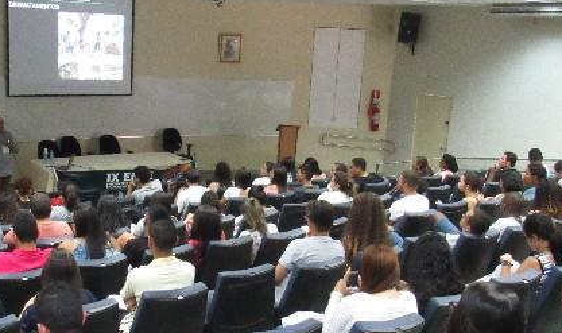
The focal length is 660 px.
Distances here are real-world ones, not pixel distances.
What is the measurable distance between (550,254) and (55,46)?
30.3 ft

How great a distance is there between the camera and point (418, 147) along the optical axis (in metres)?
15.5

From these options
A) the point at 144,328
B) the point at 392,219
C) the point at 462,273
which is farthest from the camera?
the point at 392,219

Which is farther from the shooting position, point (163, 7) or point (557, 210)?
point (163, 7)

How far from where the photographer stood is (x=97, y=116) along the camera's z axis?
12131 mm

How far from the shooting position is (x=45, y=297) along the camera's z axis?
249 cm

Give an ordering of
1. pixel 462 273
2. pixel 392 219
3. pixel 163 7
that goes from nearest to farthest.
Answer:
pixel 462 273
pixel 392 219
pixel 163 7

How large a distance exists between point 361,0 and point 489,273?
28.2 feet

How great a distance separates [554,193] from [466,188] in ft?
6.47

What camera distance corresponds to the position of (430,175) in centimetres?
955

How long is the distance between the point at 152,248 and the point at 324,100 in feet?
37.7

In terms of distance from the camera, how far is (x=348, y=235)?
4.75 meters

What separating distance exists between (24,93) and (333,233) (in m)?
7.49

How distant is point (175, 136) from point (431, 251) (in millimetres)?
9768

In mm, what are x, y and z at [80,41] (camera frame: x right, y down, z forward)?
(-3616, -2266, 11608)

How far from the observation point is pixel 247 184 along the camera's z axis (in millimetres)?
7480

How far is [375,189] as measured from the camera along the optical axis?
27.7 feet

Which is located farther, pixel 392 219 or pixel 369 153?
pixel 369 153

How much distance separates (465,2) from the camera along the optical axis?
41.0 feet

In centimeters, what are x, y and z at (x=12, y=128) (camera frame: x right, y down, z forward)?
(-466, -66, 1107)

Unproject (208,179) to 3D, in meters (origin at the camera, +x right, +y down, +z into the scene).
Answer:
(-1.40, 0.26, 12.67)

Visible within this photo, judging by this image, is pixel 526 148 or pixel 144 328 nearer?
pixel 144 328

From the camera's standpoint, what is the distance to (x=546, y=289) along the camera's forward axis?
405 cm
